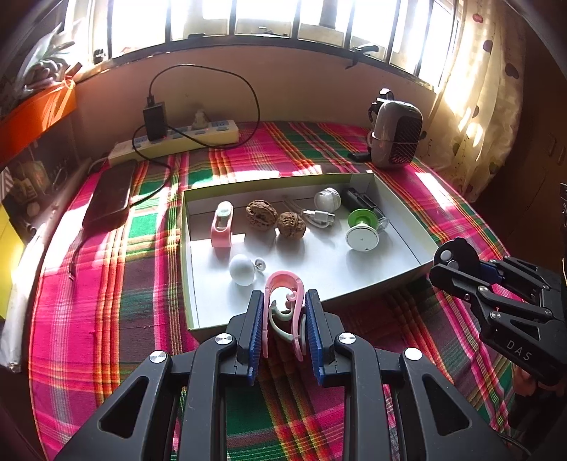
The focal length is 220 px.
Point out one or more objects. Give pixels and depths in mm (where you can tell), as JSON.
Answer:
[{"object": "pink holder", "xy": [222, 227], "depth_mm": 199}, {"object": "shallow white box", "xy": [198, 311]}, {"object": "power strip", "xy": [177, 142], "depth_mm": 325}, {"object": "dark phone", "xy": [110, 195], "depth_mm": 230}, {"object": "green-and-white spool", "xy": [361, 234], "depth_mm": 205}, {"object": "white knob", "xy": [242, 270], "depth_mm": 167}]

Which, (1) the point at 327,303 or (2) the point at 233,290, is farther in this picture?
(2) the point at 233,290

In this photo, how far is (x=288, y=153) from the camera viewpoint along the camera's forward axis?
0.359 metres

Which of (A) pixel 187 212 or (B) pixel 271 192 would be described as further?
(B) pixel 271 192

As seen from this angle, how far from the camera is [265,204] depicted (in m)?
0.212

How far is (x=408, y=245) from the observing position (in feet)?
0.770

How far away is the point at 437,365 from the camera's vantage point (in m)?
0.140

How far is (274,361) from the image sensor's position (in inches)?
5.66

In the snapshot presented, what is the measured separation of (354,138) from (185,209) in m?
0.430

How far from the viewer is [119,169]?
0.279 m

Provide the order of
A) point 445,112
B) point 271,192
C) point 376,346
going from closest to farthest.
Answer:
point 376,346, point 271,192, point 445,112

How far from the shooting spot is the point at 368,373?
0.187 ft

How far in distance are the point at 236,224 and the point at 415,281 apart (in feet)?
0.663

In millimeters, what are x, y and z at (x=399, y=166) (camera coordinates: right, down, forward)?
(233, -149, 375)

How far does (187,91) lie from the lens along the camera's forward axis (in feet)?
1.177

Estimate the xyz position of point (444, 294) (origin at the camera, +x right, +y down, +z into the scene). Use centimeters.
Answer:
(18.3, 6.0, 19.4)

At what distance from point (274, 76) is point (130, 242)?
45.1cm

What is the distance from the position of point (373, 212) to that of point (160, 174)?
305 mm
